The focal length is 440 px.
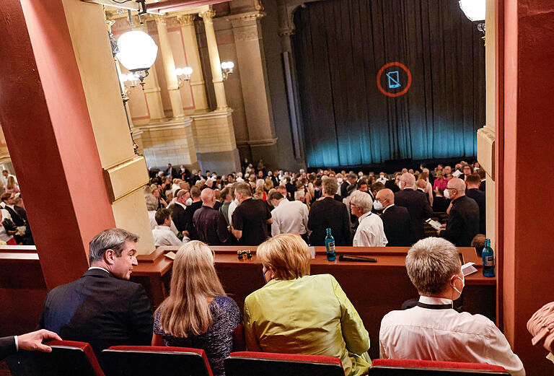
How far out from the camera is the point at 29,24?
2531 mm

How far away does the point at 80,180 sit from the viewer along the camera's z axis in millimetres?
2852

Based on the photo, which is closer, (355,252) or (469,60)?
(355,252)

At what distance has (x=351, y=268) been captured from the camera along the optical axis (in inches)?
110

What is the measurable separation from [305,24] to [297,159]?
438 cm

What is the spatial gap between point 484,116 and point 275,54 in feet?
22.3

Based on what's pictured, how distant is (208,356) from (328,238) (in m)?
1.16

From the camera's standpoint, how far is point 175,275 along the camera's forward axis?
2.12 metres

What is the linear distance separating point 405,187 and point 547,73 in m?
3.40

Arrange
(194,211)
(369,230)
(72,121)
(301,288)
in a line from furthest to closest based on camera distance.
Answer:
(194,211) → (369,230) → (72,121) → (301,288)

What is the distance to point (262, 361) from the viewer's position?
1.75 meters

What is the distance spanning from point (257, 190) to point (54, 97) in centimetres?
358

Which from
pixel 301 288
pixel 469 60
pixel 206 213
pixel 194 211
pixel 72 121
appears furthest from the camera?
pixel 469 60

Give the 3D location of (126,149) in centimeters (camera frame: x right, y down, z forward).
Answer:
(-113, -29, 331)

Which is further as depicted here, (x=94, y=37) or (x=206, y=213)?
(x=206, y=213)

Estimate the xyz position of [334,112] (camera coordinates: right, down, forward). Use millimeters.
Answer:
(1939, -2536, 14859)

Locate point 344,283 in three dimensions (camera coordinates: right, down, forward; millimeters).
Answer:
(440, 625, 2865)

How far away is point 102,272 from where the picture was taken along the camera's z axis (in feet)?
7.64

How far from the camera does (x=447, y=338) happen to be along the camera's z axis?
181 cm

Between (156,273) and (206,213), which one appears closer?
(156,273)

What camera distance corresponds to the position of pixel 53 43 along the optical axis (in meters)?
2.68

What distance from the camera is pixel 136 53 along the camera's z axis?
3.19 metres

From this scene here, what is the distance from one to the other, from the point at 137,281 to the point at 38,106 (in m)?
1.36
